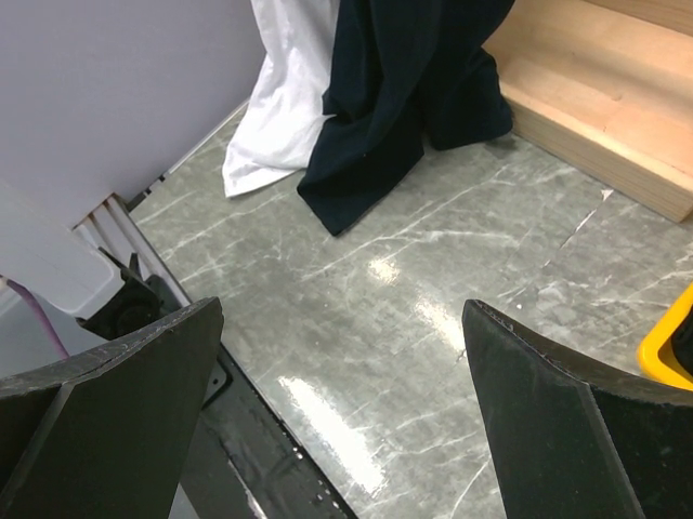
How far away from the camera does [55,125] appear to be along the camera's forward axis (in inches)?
22.09

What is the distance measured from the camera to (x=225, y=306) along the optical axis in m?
0.527

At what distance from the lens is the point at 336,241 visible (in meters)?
0.520

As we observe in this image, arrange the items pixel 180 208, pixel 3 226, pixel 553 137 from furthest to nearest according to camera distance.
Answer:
pixel 180 208 > pixel 553 137 > pixel 3 226

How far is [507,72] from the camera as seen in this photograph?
550 millimetres

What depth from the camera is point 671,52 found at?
493mm

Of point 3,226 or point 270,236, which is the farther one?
point 270,236

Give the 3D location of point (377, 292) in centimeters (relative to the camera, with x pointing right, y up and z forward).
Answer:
(2.5, -3.9, 47.7)

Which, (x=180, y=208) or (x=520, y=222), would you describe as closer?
(x=520, y=222)

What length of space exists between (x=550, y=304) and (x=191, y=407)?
0.383m

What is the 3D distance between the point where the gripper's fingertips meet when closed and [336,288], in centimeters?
34.5

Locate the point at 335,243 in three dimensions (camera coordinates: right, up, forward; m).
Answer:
(-0.024, 0.016, 0.519)

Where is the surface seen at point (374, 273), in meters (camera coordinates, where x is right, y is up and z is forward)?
(0.022, -0.018, 0.488)

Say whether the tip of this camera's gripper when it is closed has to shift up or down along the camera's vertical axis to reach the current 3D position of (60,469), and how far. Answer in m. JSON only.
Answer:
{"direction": "down", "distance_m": 0.017}

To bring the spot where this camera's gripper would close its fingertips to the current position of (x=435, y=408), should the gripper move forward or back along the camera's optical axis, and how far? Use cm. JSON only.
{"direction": "forward", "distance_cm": 26.0}

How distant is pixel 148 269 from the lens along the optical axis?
0.584m

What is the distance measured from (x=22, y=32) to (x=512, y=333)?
24.76 inches

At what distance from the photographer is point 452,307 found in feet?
1.464

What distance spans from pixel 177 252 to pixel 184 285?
0.057 meters

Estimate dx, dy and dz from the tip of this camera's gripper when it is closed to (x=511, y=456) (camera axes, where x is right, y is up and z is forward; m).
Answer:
(0.043, -0.030, -0.047)

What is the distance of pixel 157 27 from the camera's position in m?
0.568

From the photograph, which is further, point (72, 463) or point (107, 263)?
point (107, 263)

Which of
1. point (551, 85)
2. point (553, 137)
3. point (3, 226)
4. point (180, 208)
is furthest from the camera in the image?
point (180, 208)

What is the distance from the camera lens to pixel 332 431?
16.84 inches

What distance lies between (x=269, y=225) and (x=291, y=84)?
192mm

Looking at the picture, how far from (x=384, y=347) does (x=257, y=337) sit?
0.502ft

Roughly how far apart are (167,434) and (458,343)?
1.175 ft
